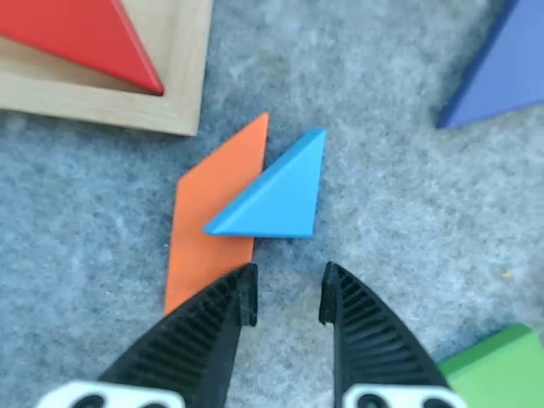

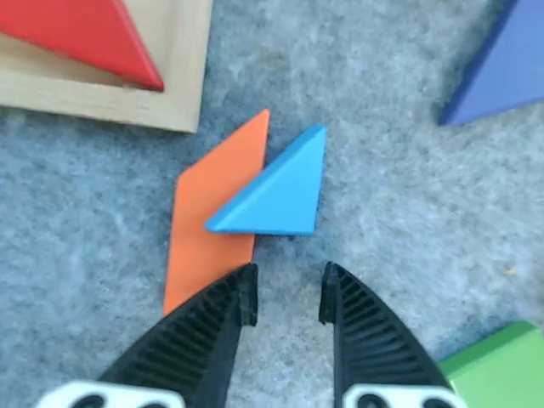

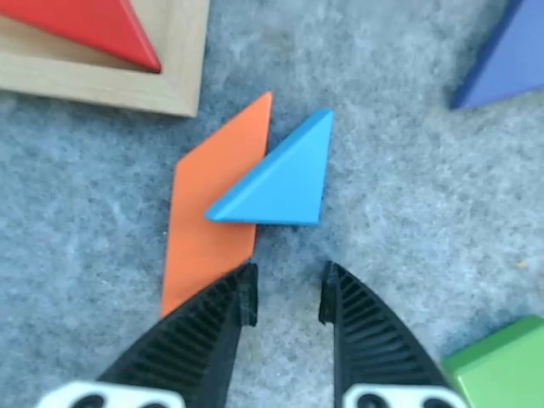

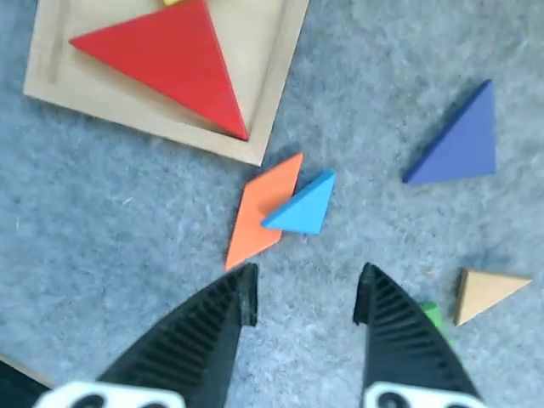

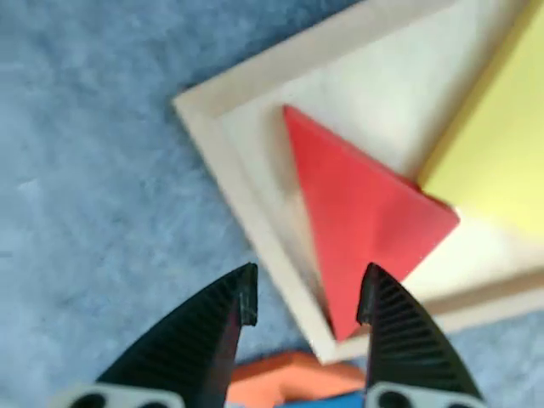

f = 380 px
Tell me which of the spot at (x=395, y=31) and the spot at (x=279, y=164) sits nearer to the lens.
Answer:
spot at (x=395, y=31)
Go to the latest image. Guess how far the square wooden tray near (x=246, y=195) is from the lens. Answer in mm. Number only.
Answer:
133
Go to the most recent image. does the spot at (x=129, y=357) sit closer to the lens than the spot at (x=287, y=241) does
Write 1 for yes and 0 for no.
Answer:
1
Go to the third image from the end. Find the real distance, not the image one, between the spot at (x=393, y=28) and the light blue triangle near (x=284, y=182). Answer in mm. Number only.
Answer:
57
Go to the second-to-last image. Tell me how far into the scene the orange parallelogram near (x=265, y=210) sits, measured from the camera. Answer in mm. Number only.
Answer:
200
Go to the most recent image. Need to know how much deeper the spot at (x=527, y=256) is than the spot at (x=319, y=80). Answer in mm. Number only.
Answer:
25
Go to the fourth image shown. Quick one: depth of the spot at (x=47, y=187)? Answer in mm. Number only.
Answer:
201
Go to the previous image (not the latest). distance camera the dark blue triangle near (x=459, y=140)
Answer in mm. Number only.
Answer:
196
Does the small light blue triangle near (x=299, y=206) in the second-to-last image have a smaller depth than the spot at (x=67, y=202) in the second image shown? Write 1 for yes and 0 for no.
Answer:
0
